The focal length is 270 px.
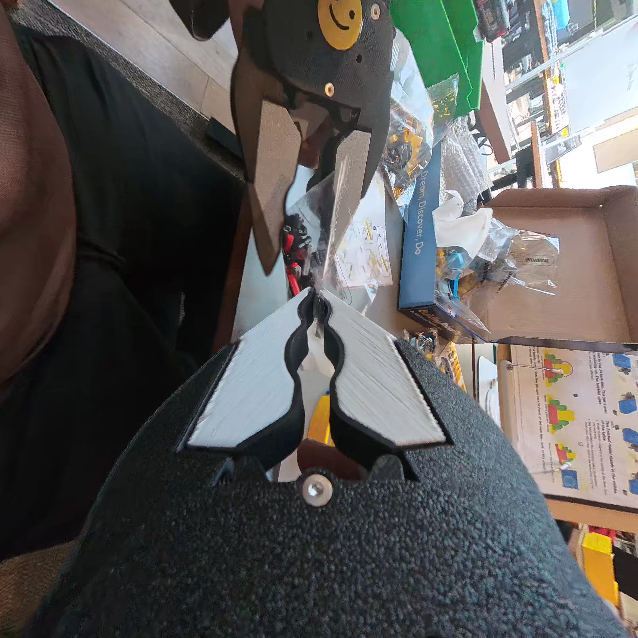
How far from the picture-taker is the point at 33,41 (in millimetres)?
225

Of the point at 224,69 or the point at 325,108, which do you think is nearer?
the point at 325,108

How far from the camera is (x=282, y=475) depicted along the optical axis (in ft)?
0.770

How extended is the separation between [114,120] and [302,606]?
0.371m

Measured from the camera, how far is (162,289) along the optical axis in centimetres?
33.2

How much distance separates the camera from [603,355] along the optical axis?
19.99 inches

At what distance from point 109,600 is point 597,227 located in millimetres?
800

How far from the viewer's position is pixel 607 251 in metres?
0.518

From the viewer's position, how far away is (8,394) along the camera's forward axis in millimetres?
186

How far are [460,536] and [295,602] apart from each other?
2.9cm

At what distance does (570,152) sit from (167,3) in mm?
4860

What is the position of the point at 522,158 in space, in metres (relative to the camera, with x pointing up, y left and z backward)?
(1.150, -1.454, -1.923)

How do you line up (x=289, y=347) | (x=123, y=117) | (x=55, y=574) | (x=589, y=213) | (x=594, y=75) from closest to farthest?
(x=289, y=347)
(x=123, y=117)
(x=589, y=213)
(x=55, y=574)
(x=594, y=75)

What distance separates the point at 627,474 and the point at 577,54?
3.336m

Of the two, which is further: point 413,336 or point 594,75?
point 594,75

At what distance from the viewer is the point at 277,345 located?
9.5cm

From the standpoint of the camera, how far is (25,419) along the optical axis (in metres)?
0.191

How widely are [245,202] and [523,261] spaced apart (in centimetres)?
52.2

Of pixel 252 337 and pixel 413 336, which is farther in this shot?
pixel 413 336

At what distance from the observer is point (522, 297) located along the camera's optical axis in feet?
1.706

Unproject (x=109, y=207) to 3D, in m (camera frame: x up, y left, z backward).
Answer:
(0.106, 0.199, -0.254)

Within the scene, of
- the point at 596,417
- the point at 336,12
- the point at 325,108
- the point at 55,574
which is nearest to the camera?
the point at 336,12

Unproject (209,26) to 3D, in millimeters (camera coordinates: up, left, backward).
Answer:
(216, 81, -198)
